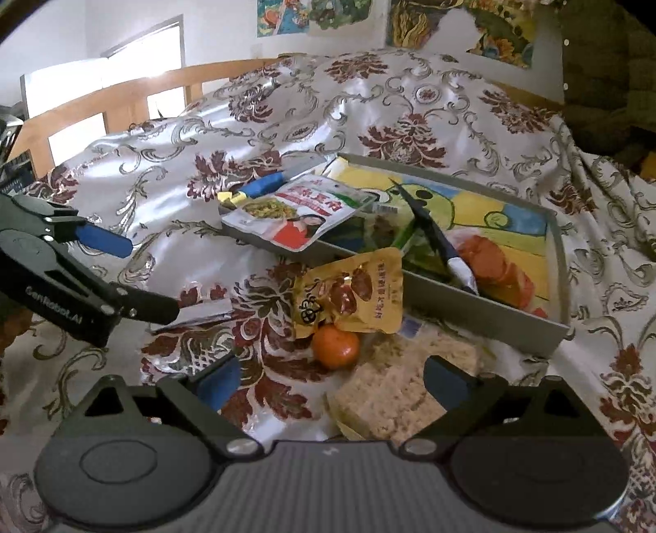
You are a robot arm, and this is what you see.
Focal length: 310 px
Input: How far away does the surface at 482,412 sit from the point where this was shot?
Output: Approximately 6.4 cm.
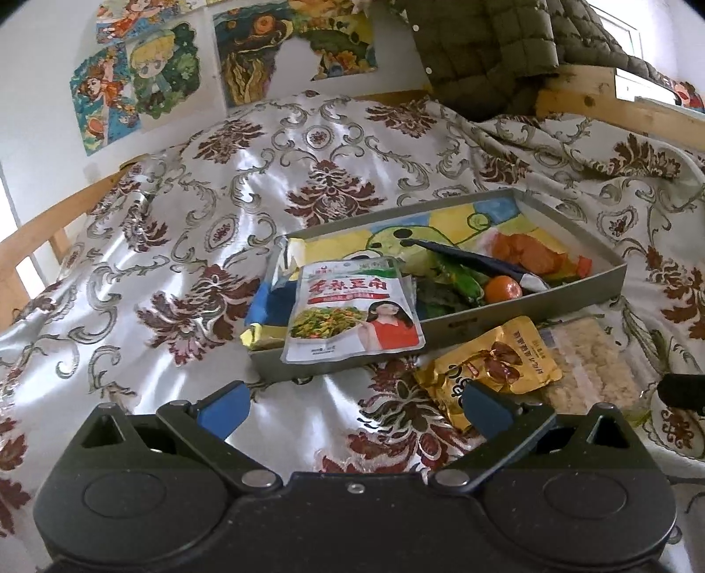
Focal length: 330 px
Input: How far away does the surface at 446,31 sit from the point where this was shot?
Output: Approximately 59.6 cm.
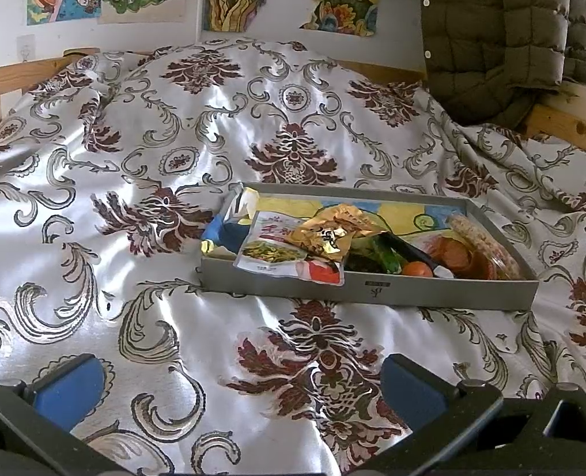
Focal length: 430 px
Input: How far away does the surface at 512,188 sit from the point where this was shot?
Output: Approximately 69.3 cm.
